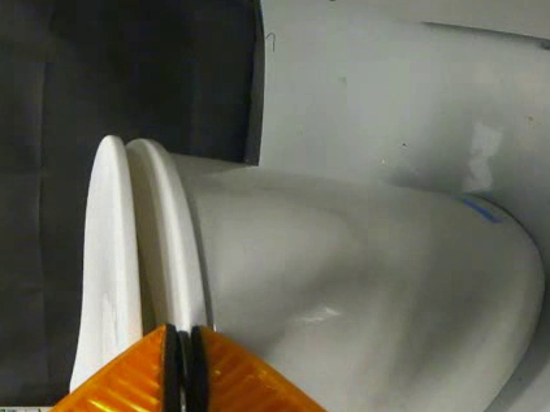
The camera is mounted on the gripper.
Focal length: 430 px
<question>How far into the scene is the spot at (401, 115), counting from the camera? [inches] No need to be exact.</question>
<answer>22 inches</answer>
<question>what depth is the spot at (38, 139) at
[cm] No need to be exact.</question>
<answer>84 centimetres</answer>
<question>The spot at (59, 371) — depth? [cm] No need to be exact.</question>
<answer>98 centimetres</answer>
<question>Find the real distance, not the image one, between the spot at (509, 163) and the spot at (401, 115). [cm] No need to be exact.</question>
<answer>19 centimetres</answer>
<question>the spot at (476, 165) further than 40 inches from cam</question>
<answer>no</answer>
